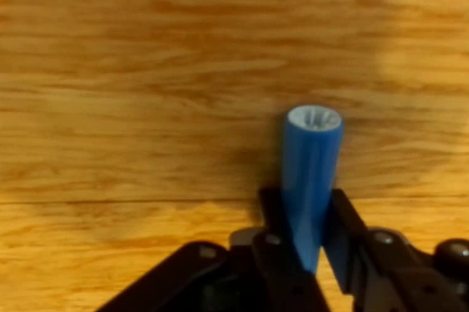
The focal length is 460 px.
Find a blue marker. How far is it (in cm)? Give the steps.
Pixel: (313, 160)
Endpoints: (280, 183), (331, 191)
Apparent span = √((331 - 280)² + (191 - 183)²) = 52 px
Physical span ≈ 1.6 cm
Depth = focal length · physical span / apparent span = 460 · 1.6 / 52 = 14.2 cm
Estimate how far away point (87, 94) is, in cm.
13.6
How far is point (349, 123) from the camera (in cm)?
15.1
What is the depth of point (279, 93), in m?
0.142
